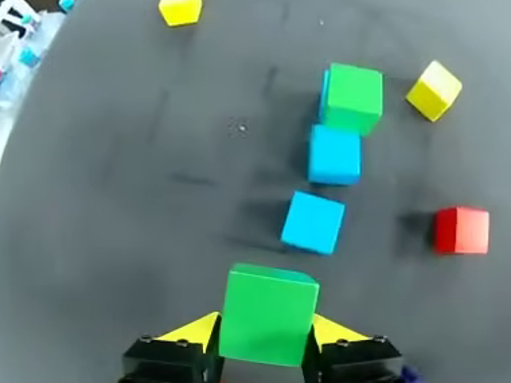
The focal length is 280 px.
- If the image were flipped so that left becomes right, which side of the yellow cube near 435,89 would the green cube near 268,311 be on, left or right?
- right
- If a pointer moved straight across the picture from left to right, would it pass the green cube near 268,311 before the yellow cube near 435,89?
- yes
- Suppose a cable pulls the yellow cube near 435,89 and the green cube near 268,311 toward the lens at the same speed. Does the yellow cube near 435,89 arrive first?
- no
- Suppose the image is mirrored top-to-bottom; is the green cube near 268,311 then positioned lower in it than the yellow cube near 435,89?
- no
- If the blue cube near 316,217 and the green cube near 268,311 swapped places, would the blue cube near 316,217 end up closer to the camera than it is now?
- yes
